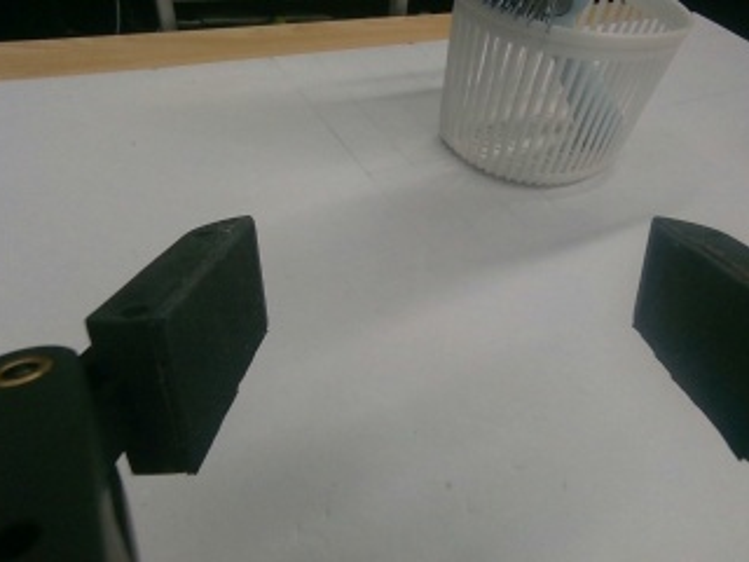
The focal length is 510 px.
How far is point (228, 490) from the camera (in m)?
0.162
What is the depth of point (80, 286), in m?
0.205
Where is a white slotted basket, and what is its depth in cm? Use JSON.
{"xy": [548, 85], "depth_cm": 25.8}
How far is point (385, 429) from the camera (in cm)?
18.6
